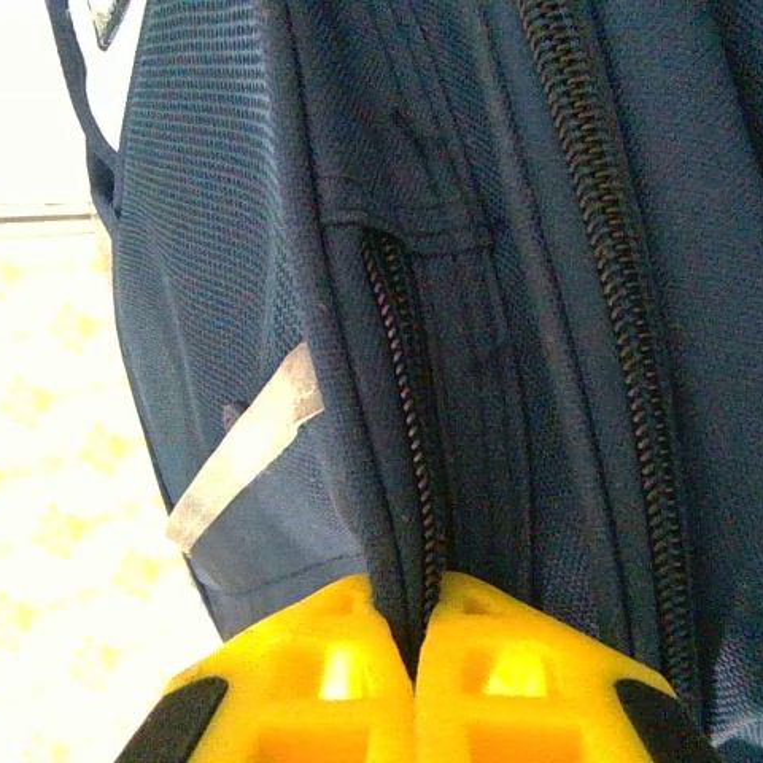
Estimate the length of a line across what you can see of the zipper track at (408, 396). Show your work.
True size ≈ 4.9 cm
Edge pixels: (384, 234), (439, 594)
Size in the image = √((439 − 384)² + (594 − 234)²) = 364 px
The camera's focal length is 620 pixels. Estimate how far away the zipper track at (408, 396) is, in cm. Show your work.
Depth = focal length × true size / size in the image = 620 × 4.9 / 364 = 8.3 cm
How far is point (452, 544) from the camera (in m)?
0.090
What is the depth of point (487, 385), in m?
0.088
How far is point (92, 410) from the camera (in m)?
0.690
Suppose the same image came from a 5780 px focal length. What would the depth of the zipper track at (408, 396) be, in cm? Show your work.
Depth = focal length × true size / size in the image = 5780 × 4.9 / 364 = 77.8 cm
